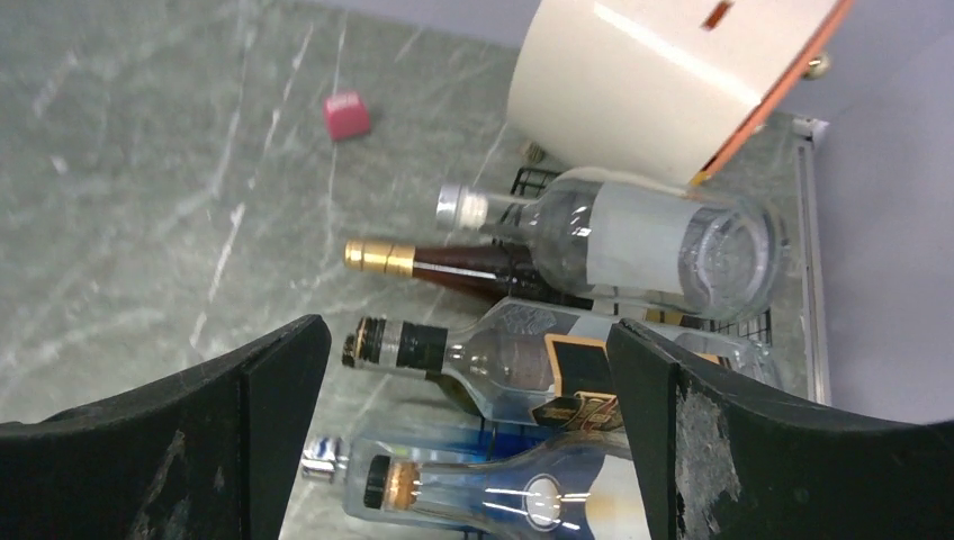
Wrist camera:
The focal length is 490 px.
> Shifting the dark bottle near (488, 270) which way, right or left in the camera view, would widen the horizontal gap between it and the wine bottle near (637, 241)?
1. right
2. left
2. left
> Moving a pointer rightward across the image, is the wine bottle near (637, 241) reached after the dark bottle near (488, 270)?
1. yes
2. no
1. yes
